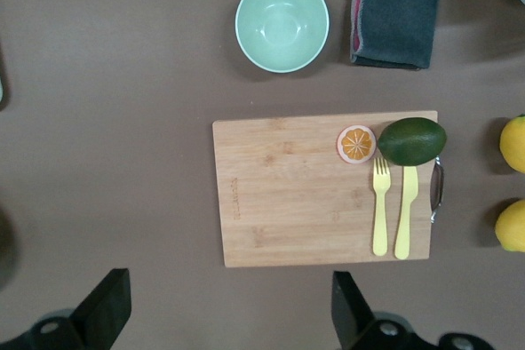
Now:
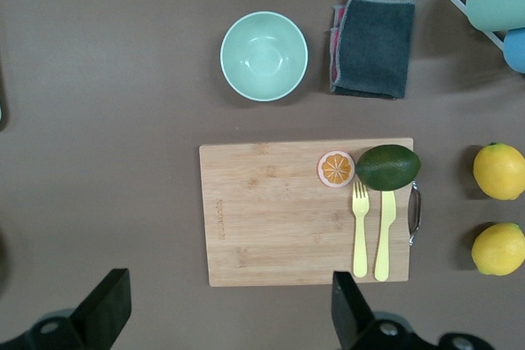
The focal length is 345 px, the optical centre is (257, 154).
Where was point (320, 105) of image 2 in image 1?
[339, 77]
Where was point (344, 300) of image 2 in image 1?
on the gripper
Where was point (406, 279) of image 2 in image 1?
[427, 257]
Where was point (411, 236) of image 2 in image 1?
[433, 213]
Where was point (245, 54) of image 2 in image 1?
[261, 22]
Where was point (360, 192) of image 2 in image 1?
[381, 168]
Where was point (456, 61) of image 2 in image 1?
[484, 28]
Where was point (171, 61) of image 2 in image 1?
[180, 32]
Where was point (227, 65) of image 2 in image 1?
[242, 34]
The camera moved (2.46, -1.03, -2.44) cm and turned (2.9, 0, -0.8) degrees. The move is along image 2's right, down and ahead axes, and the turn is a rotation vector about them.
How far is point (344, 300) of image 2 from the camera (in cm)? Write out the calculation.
Match in image 1: it moves with the camera, so can't triangulate
Depth by eye: about 12.5 cm
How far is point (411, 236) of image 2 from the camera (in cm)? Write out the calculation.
Match in image 1: (433, 213)
Lens distortion: small
With the camera's turn undone = (433, 213) rotated by (-2.9, 0, 0.8) degrees = (434, 234)
Shift in x = 434 - 411 = 23 px
Pixels from centre = 434 - 257 = 177 px
Depth = (focal length * move right - pixels from centre * move ahead) / shift = (345 * 2.46 - 177 * (-2.44)) / 23 = (848.7 - (-431.88)) / 23 = 1280.58 / 23 = 55.7 cm
